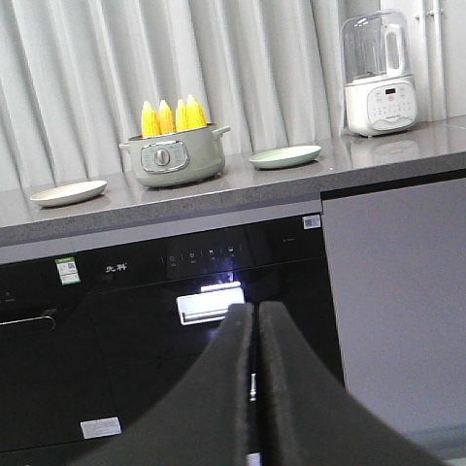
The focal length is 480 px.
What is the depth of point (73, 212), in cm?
114.4
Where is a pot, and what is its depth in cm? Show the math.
Location: (172, 159)
Endpoints: (132, 164), (221, 149)
Apparent span = √((221 − 132)² + (164 − 149)²) = 90 px
Actual span ≈ 23.3 cm
Distance = focal length × actual span / apparent span = 480 × 23.3 / 90 = 124.3 cm
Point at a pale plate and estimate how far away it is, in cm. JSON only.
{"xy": [66, 194], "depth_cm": 122.8}
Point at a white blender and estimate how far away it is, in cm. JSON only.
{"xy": [381, 99], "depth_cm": 145.4}
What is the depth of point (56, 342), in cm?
120.4
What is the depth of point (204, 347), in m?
1.214
